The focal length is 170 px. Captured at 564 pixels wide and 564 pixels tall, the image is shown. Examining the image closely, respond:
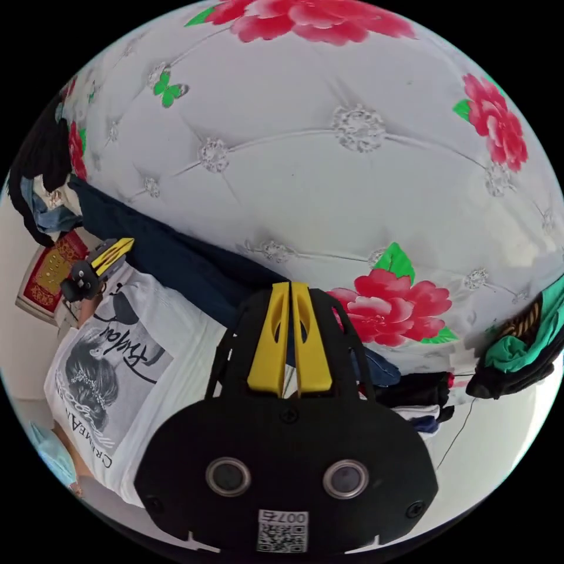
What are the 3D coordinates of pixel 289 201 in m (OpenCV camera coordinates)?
(0.005, -0.086, 0.149)

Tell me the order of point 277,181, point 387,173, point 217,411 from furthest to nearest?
point 277,181
point 387,173
point 217,411

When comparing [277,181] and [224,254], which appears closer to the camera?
[277,181]

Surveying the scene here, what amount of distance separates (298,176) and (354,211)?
0.060 m

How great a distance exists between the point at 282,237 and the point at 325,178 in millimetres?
82

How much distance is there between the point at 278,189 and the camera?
5.64 inches

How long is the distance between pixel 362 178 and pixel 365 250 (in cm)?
7.3

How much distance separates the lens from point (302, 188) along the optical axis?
0.135 meters

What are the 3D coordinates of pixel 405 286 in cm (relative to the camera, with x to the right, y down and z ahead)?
(14.4, -0.4, 16.5)

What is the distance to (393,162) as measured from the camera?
88 millimetres

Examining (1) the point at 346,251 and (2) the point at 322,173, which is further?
(1) the point at 346,251

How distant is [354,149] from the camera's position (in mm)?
94

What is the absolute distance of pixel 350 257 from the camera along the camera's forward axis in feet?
0.557

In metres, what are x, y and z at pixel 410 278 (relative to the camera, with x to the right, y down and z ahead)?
(0.143, -0.013, 0.155)

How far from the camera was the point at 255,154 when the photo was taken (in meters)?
0.122

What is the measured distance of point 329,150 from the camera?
10.2 centimetres

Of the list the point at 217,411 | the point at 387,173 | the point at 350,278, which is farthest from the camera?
the point at 350,278

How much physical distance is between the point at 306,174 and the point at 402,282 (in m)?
0.155

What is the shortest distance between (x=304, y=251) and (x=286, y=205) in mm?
57

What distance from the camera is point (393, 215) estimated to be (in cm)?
12.0

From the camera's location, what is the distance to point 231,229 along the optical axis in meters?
0.202

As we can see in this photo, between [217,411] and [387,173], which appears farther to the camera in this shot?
[387,173]

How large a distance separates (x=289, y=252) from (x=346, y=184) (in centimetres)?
10.3
